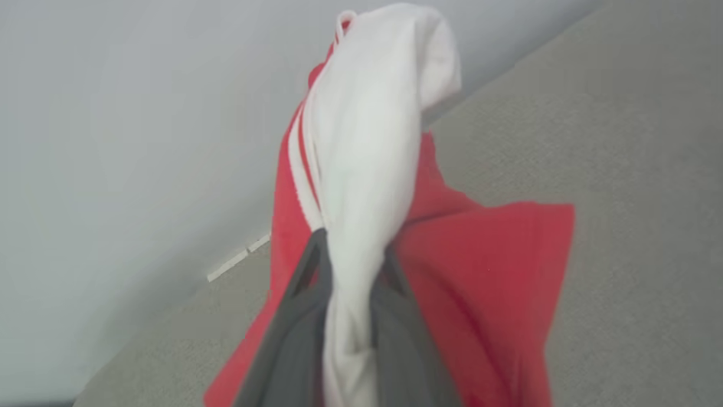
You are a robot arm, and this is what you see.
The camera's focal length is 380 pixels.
Q1. the depth at the spot at pixel (x=583, y=380)?
A1. Somewhere near 285 millimeters.

Q2. Quick one: the spot at pixel (x=160, y=359) nearer the lens than the spot at pixel (x=91, y=36)? Answer yes or no.
A2. no

Q3. Give me the depth of the spot at pixel (x=646, y=205).
A3. About 338 millimeters.

